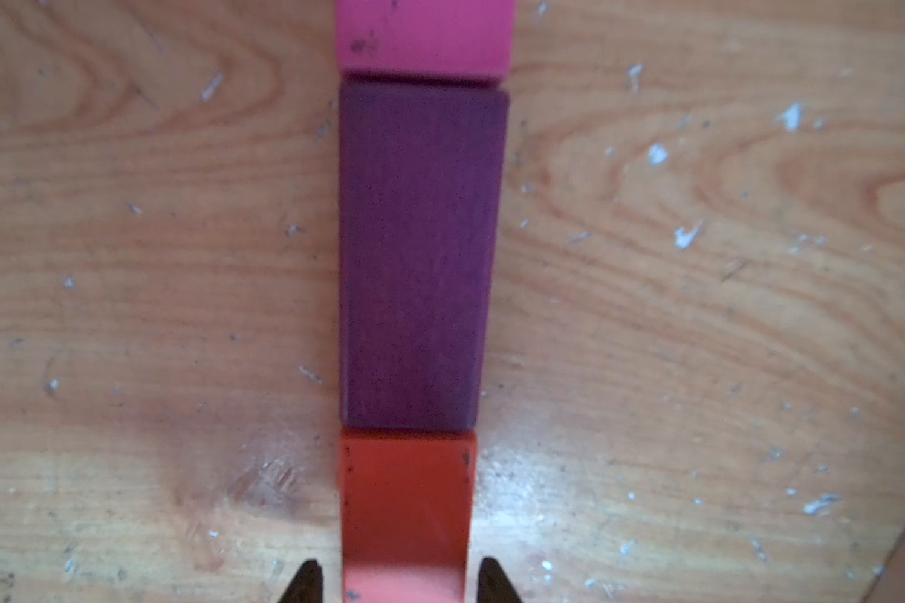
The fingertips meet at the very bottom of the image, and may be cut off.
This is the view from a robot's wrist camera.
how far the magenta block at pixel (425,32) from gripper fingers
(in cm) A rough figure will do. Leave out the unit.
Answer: 10
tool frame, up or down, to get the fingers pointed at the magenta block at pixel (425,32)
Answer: up
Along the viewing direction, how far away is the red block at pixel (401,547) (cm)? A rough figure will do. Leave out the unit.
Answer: 9
